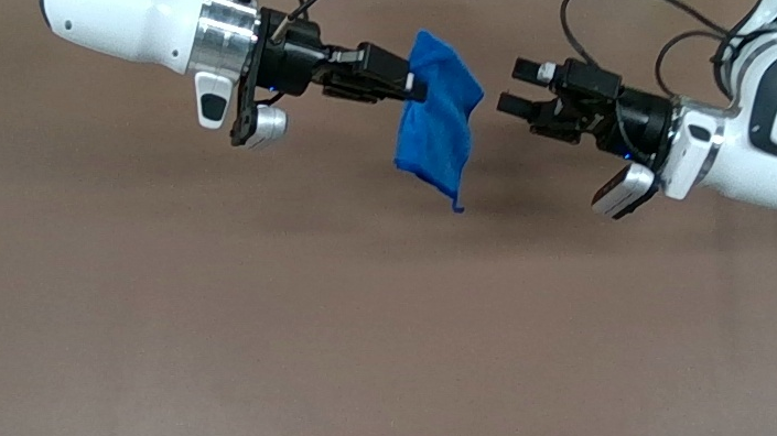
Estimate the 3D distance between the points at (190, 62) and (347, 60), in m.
0.140
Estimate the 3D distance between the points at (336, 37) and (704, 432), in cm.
84.6
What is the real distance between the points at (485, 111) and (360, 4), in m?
0.295
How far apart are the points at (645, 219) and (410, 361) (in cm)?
42.4
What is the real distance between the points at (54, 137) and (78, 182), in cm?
9.4
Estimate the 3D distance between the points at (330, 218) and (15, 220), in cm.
50.0
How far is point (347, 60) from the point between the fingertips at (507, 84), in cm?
19.6
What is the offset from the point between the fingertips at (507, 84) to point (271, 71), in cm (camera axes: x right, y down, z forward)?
-23.2, 0.4, -11.3
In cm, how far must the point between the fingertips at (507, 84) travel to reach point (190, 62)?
33.0
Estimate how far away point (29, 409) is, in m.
1.041
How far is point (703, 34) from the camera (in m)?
1.237
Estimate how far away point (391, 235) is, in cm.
112.3
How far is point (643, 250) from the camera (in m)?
1.107
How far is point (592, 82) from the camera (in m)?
0.708
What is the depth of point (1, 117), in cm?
120.9
